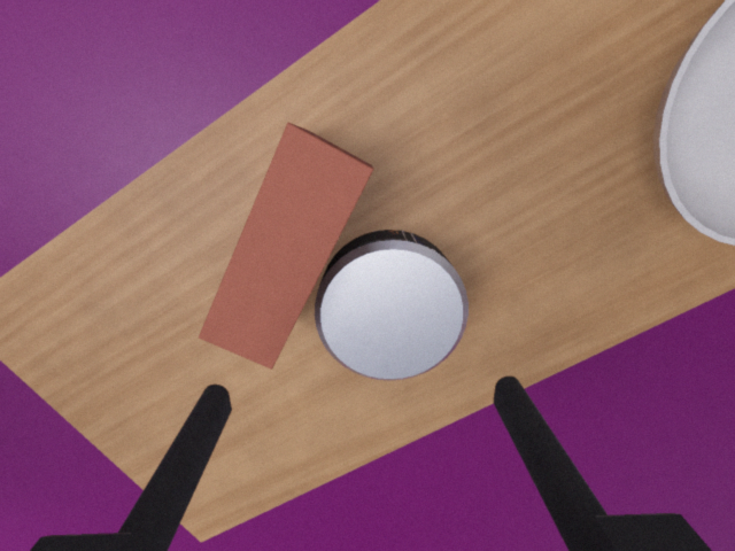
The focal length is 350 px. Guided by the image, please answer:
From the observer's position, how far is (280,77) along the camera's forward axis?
185 mm

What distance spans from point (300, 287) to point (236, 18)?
13.9 centimetres

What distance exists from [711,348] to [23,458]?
0.50 m

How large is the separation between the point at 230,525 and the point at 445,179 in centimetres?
31.6

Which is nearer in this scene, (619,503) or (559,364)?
(559,364)

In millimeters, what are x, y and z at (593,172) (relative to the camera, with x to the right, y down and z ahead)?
(128, -58, 201)

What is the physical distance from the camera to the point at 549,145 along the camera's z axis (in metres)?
0.20

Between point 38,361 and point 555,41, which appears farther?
point 38,361

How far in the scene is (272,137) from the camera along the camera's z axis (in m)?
0.19

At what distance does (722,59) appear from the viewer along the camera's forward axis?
17.9 cm

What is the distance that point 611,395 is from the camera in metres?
0.25

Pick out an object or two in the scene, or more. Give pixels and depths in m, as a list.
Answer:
- can (391, 305): 0.189 m
- block (284, 245): 0.157 m

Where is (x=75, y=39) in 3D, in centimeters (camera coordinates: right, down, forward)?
(-14.8, -12.0, 18.0)

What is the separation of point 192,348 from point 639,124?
0.30 m

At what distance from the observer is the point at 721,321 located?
0.23 m

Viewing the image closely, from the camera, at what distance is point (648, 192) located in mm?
204

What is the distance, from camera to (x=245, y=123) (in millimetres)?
192

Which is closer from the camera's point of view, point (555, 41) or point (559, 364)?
point (555, 41)
